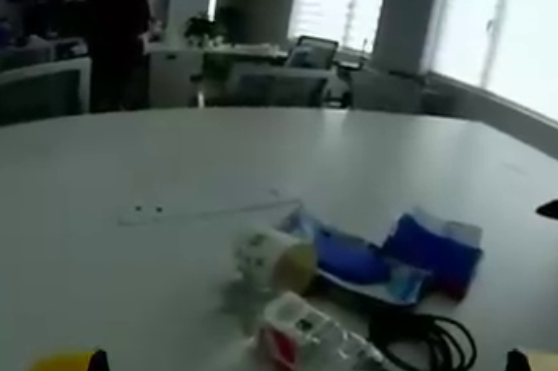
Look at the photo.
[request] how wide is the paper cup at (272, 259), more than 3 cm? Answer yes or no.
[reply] Yes.
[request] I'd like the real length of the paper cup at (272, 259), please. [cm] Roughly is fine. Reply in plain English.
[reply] I'd say 9 cm.
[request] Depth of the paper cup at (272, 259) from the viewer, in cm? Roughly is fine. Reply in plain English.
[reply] Depth: 36 cm.
